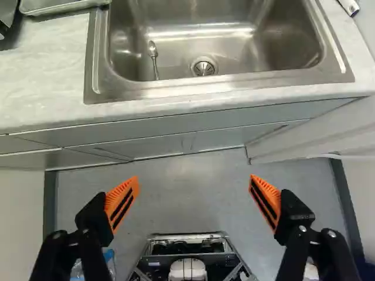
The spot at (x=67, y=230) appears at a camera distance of 101 centimetres.
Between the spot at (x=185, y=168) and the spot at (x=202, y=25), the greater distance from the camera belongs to the spot at (x=185, y=168).
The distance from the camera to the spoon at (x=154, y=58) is 56 centimetres.
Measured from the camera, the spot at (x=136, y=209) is 107 centimetres away.
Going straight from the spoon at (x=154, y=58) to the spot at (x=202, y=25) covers 25 centimetres.
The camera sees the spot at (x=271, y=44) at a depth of 54 centimetres.
